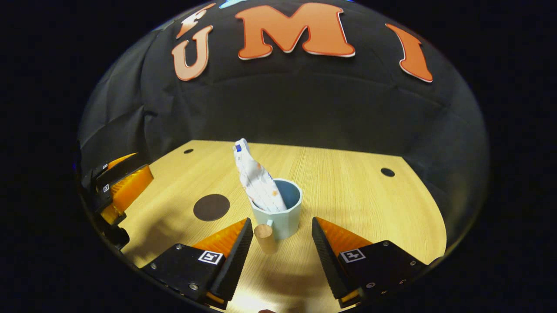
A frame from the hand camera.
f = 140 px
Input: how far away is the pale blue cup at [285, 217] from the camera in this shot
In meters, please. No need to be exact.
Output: ~0.16m
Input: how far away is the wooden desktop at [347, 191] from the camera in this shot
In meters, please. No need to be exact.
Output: ~0.30m
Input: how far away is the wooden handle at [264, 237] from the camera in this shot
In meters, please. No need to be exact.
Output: ~0.13m
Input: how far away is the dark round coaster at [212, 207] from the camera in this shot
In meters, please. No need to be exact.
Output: ~0.27m
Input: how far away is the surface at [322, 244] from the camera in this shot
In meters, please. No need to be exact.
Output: ~0.09m
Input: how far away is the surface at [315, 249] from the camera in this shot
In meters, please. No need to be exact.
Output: ~0.18m
